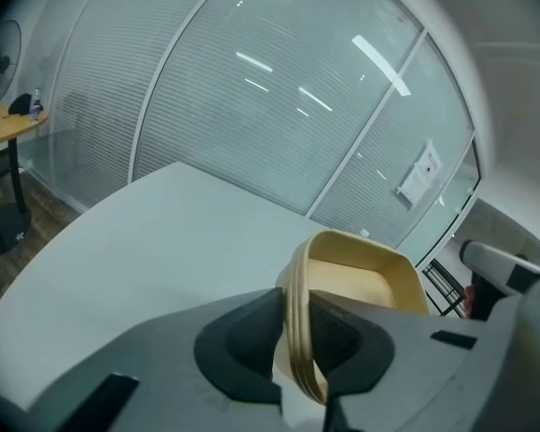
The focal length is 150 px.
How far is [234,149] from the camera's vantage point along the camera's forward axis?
0.73 metres

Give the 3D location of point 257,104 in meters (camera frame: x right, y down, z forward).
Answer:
(-0.069, -0.522, 0.629)

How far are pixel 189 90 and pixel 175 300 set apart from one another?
0.83m

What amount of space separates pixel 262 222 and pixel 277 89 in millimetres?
622

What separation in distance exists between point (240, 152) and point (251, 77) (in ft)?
1.19

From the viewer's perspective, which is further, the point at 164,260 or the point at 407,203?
the point at 407,203

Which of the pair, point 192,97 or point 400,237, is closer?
point 192,97

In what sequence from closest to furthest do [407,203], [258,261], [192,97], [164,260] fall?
[164,260]
[258,261]
[192,97]
[407,203]

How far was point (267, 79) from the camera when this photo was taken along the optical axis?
0.57 metres

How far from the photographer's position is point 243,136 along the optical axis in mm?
699

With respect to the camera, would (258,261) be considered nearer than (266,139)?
Yes

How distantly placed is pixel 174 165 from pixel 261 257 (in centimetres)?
61.0

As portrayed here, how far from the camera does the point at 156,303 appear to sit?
22.3 centimetres

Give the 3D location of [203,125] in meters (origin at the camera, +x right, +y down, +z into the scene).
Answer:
(-0.327, -0.432, 0.658)

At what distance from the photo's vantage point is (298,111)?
0.65 metres

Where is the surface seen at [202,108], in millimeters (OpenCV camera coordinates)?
(-328, -504, 617)

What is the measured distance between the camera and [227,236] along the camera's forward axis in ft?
1.53

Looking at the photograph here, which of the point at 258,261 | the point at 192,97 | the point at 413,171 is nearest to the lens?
the point at 258,261

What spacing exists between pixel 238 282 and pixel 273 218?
0.41m

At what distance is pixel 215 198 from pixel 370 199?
969mm

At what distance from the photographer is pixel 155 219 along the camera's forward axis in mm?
373

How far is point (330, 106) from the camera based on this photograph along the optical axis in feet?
2.10

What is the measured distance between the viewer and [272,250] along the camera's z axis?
0.52 metres
